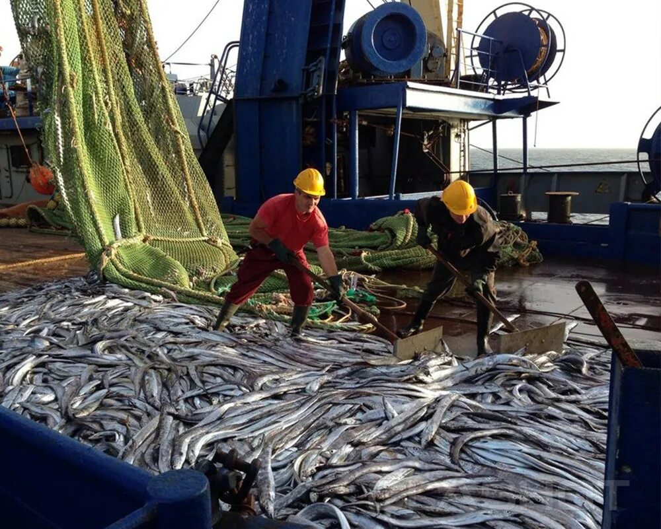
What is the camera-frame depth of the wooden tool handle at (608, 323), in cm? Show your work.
Opposite edges: (578, 281), (633, 367)
Physical span parallel to the image plane: about 30.8 cm
Span in pixels = sqrt((633 - 578)^2 + (367 - 281)^2) = 102 px
Focal length: about 630 px
Depth = focal length * physical span / span in pixels = 630 * 30.8 / 102 = 190.2 cm
